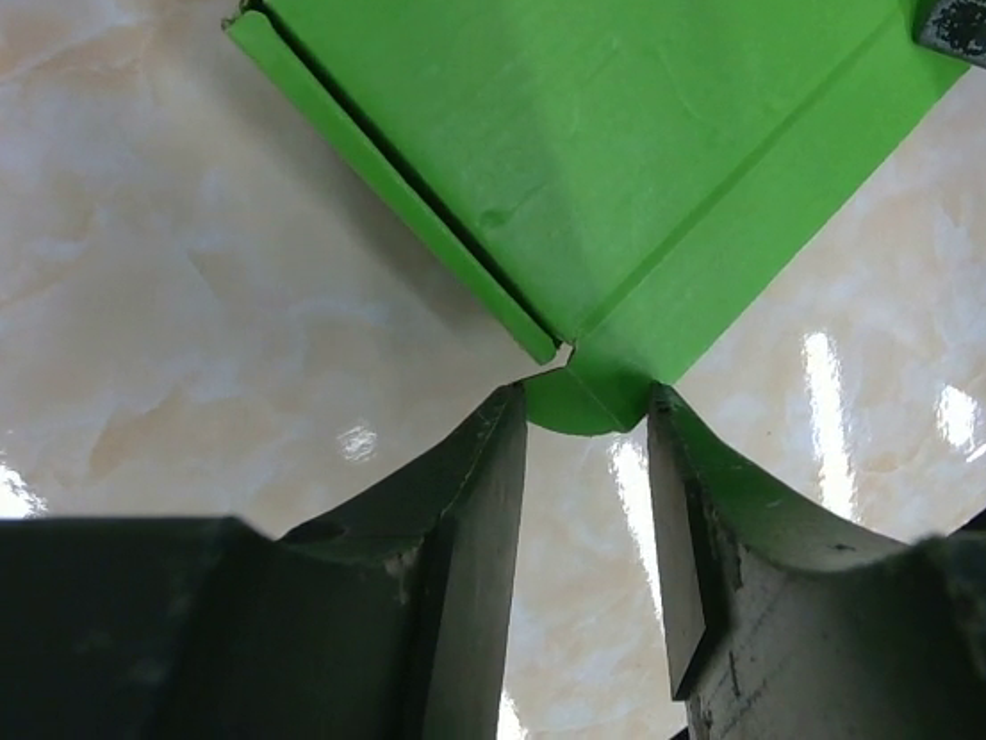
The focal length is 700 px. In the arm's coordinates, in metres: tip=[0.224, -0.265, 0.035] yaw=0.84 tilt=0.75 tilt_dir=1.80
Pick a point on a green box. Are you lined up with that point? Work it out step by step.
Green box: at (616, 93)
Going straight down, the gripper lands at: (584, 402)
Error right in the picture ≈ 0.003 m
Error up in the picture ≈ 0.063 m
Picture right, in the arm's axes = (cos(yaw), sin(yaw)) = (cos(0.84), sin(0.84)) = (0.667, 0.745)
Picture up, in the arm's axes = (-sin(yaw), cos(yaw)) = (-0.745, 0.667)
Move = error right * picture right + error up * picture up = 0.003 * (0.667, 0.745) + 0.063 * (-0.745, 0.667) = (-0.045, 0.044) m
New position = tip + move = (0.224, -0.265) + (-0.045, 0.044) = (0.179, -0.221) m
Length of the move = sqrt((-0.045)^2 + 0.044^2) = 0.063 m
Lined up (within 0.02 m)? 0.063 >= 0.02, so no
